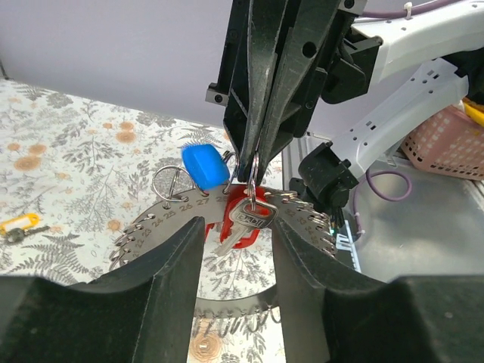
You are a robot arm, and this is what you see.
[request] Suppose a robot drags the pink basket located at (446, 145) a little to the left. Relative to the image, is that toward the centre or away from the centre?
[reply] Toward the centre
[request] If the goal is to get the pink basket located at (446, 145) farther from the photo's vertical midline, should I tap its left or right side?
[reply] Left
